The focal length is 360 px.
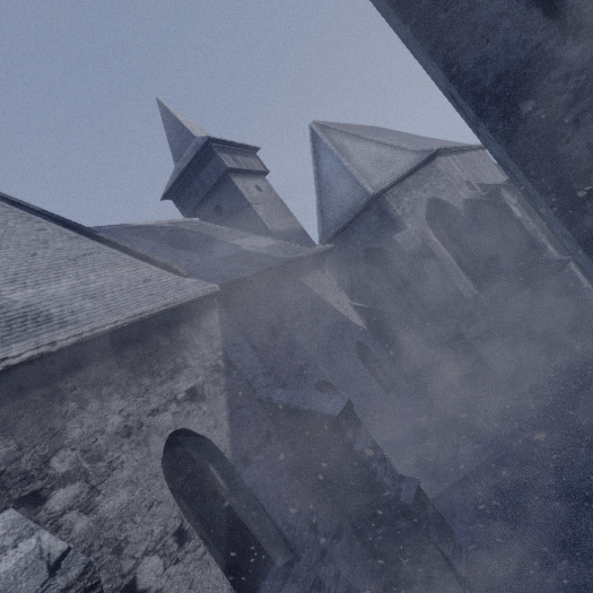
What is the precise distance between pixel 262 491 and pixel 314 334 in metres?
4.72

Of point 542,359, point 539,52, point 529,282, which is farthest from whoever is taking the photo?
point 529,282

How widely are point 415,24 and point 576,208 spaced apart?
358 centimetres

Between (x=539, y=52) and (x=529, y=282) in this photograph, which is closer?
(x=539, y=52)

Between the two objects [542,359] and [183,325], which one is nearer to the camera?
[183,325]

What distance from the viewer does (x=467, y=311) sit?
34.3ft

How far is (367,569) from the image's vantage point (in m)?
6.37

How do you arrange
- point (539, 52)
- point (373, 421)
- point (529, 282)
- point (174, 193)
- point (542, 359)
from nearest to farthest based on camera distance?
point (539, 52)
point (373, 421)
point (542, 359)
point (529, 282)
point (174, 193)

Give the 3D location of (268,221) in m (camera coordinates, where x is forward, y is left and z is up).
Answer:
(17.93, 1.34, 3.68)

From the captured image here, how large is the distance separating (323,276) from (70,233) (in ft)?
23.5

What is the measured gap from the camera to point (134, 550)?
4.39m

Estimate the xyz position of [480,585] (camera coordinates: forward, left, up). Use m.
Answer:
(5.72, -3.00, -4.69)

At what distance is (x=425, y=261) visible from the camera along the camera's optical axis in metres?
10.6

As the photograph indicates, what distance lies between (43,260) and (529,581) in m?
10.0

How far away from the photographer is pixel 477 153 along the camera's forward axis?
57.5 feet

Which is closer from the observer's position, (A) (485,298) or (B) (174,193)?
(A) (485,298)

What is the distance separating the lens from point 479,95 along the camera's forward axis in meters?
5.05

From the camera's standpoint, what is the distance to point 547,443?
302 inches

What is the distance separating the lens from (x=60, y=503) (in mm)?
4204

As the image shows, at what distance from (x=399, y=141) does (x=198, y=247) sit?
889 centimetres

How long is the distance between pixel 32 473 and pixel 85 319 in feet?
6.68

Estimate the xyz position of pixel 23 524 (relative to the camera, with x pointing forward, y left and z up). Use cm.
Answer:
(354, 250, -210)

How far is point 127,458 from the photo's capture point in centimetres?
489
